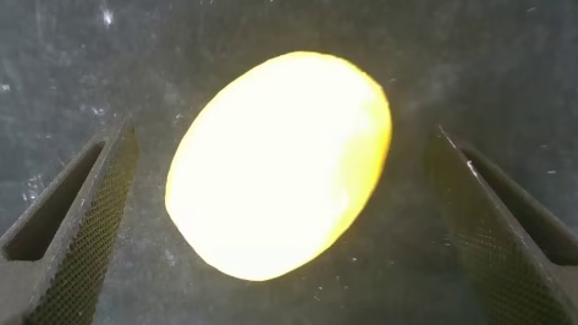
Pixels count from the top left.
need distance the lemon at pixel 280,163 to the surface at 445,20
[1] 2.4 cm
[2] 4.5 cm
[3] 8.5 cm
3
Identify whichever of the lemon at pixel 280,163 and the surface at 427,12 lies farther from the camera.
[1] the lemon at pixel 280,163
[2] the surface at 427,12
2
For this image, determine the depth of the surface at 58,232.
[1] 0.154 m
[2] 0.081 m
2
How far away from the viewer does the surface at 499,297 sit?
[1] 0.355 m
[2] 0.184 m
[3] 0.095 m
3
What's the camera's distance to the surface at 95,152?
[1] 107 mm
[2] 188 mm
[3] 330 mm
1
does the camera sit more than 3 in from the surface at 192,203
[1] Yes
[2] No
1
